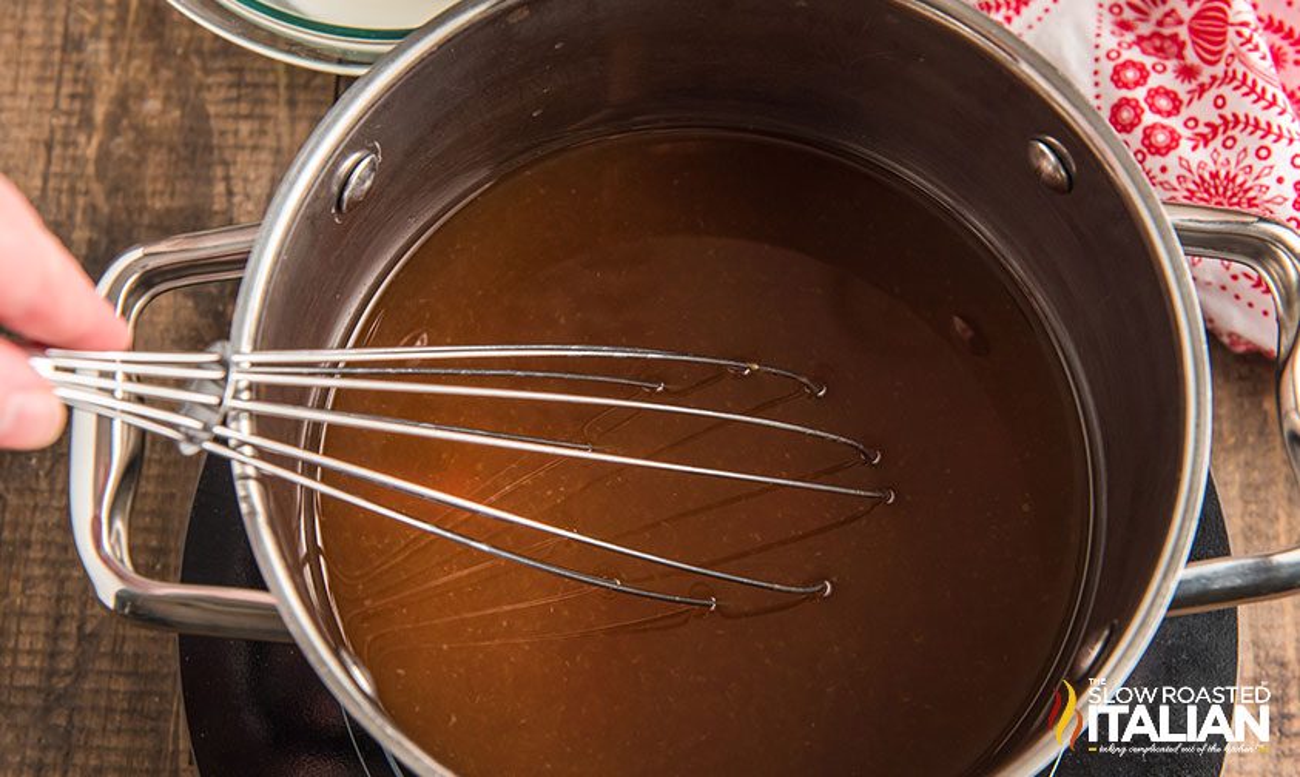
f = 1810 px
- What's the z-distance of the saucepan handle near column 124, row 458 from the camera?
- 16.6 inches from the camera.
- Compute the depth of the metal whisk near column 424, row 370 in camera coordinates.
- That's 16.6 inches.
- How far away from the viewer does the spot at pixel column 916, row 586 sit?
- It's 18.8 inches away.
- Depth estimate for the spot at pixel column 424, row 0, please.
- Estimated at 21.1 inches.
